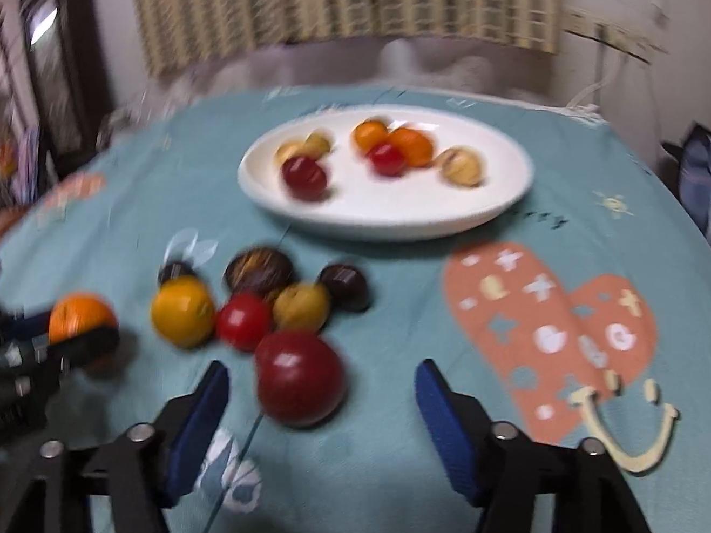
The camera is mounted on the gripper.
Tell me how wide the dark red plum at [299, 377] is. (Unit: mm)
Best guess: 37 mm.
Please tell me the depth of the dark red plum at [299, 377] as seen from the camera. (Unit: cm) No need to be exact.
Roughly 12 cm from the viewpoint.
